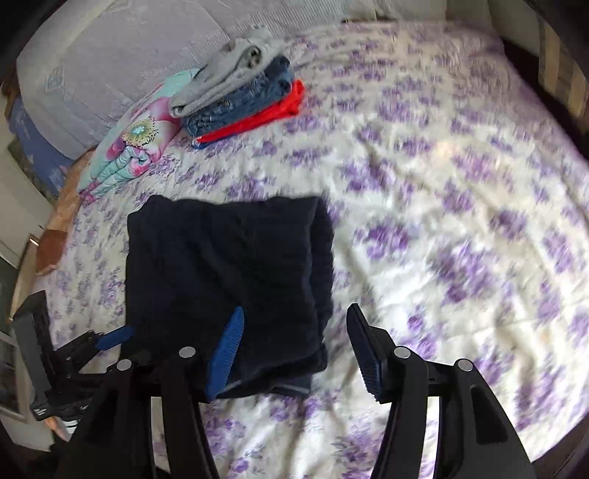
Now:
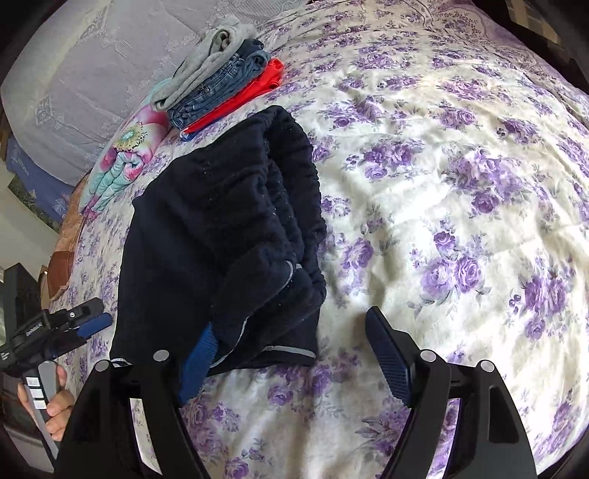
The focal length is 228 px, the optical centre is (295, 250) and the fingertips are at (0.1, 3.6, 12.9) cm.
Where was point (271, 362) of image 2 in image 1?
[274, 392]
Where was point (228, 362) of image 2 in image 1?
[239, 391]
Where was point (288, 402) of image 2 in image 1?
[285, 420]
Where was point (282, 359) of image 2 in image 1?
[283, 392]
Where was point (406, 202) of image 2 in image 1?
[394, 286]
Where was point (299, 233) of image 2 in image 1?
[316, 312]
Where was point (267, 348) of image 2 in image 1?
[274, 386]
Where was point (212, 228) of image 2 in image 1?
[247, 289]
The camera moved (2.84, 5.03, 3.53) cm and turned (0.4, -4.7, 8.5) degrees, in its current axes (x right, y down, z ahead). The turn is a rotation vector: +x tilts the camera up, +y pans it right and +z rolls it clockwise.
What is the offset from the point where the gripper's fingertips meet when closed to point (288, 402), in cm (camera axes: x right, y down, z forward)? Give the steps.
Same point in image 1: (285, 420)
Lens distortion: too large to triangulate
Depth by eye ≈ 11.1 cm
Right of the camera ≈ -0.5 cm
Down from the camera ≈ 8.8 cm
Offset = (right, down, depth) - fingertips = (-0.5, 8.8, 11.1) - (0.1, 3.6, 12.9) = (-0.6, 5.2, -1.8) cm
If I closed now, would that point be between the fingertips? no
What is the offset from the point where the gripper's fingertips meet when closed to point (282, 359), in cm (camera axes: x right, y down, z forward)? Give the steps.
Same point in image 1: (283, 392)
Lens distortion: too large to triangulate
Depth by eye ≈ 11.1 cm
Right of the camera ≈ -0.7 cm
Down from the camera ≈ 5.8 cm
Offset = (right, down, depth) - fingertips = (-0.7, 5.8, 11.1) - (0.1, 3.6, 12.9) = (-0.8, 2.2, -1.8) cm
If I closed now, would that point be between the fingertips? maybe
